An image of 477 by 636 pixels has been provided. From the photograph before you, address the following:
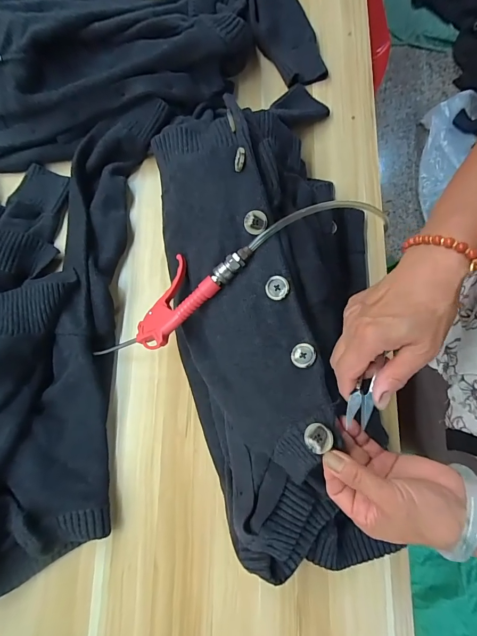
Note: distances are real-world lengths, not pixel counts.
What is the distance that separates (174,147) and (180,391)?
1.110 feet

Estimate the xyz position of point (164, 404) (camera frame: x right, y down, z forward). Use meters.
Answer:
(-0.105, 0.123, 0.477)

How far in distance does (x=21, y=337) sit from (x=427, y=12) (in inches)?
81.47

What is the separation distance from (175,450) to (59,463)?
5.95 inches

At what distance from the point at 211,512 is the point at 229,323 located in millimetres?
266

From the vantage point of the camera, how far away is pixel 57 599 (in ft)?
1.501

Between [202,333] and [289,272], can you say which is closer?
[289,272]

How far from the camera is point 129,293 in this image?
52.3 cm

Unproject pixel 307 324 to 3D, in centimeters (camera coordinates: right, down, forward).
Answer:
(7.6, 0.7, 36.5)

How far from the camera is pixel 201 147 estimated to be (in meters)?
0.435

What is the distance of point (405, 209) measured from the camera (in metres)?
1.316

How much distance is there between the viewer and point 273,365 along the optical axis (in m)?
0.364

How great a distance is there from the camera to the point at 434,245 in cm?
27.2

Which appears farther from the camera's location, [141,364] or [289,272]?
[141,364]

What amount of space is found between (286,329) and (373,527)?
0.195 metres

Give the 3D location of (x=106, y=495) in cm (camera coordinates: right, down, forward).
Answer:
(-17.4, 23.3, 43.9)

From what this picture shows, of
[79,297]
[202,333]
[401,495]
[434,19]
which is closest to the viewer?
[401,495]

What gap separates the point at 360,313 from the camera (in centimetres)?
28.3

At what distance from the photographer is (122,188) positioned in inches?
20.80

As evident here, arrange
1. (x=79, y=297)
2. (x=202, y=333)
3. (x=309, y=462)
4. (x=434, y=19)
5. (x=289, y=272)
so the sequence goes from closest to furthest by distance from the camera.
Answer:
(x=309, y=462), (x=289, y=272), (x=202, y=333), (x=79, y=297), (x=434, y=19)

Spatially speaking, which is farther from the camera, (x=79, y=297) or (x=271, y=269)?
(x=79, y=297)

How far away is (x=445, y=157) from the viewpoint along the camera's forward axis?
1348 mm

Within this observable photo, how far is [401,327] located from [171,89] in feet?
1.593
